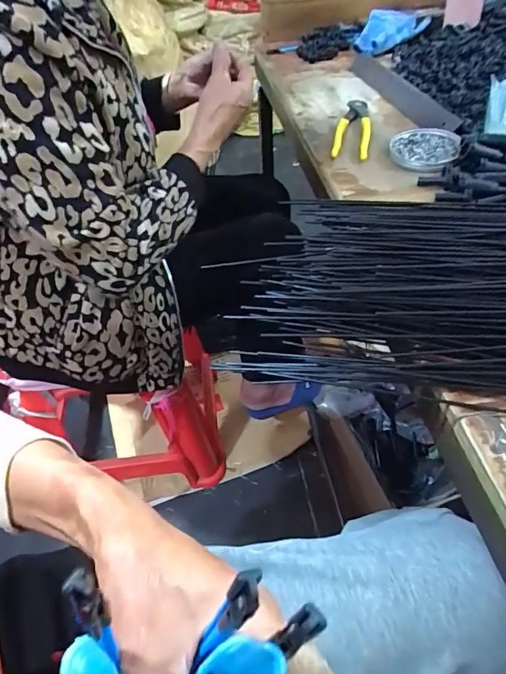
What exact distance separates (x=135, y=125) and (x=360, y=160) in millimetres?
291

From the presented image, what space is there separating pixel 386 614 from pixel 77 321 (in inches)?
19.60

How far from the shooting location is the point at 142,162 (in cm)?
54.2

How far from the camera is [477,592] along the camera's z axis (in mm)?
286

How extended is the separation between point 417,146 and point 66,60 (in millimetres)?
424

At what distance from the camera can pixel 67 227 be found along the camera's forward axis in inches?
17.51

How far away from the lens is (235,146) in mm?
2070

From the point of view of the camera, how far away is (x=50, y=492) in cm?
24.5

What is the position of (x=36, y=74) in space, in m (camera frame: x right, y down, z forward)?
(-0.195, -0.237, 0.380)

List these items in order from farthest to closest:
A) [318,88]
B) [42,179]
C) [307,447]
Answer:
1. [307,447]
2. [318,88]
3. [42,179]

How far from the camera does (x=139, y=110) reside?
0.533m

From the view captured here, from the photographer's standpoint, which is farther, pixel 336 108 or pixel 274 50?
pixel 274 50

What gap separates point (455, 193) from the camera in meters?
0.477

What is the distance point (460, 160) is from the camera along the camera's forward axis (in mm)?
516

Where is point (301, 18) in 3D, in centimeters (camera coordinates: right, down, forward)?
(9.8, -64.3, 84.9)

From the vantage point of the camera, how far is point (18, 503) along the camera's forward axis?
26.0 cm

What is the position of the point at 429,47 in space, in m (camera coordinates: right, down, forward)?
(0.309, -0.506, 0.735)

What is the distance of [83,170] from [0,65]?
0.103 metres

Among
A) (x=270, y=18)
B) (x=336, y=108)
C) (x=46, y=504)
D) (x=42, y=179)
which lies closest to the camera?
(x=46, y=504)

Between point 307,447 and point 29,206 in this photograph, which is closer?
point 29,206

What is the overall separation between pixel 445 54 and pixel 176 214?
0.541 m

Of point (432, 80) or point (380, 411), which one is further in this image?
point (380, 411)

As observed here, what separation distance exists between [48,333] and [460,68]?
0.745 meters
